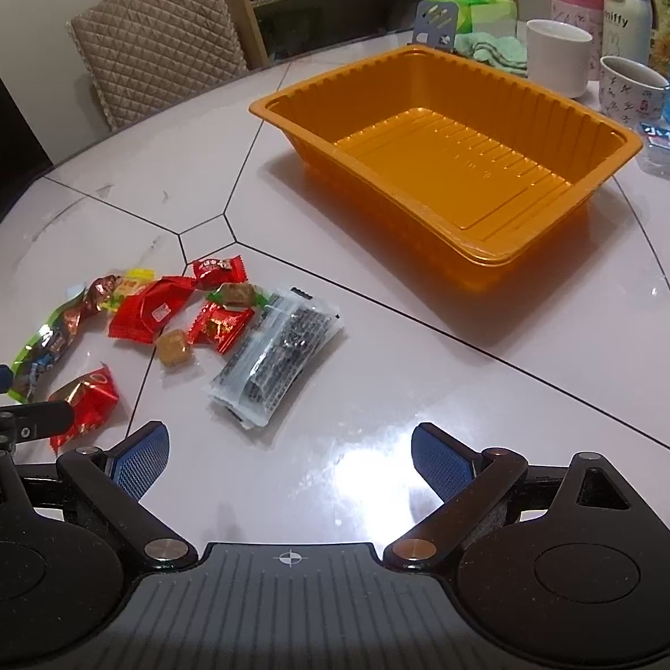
**Grasp planning: width of the seaweed pack @ (276, 354)? No need to be exact.**
4cm

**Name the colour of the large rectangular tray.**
Orange

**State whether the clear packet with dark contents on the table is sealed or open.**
The clear packet appears to be sealed.

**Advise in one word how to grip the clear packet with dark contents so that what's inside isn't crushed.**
Gently

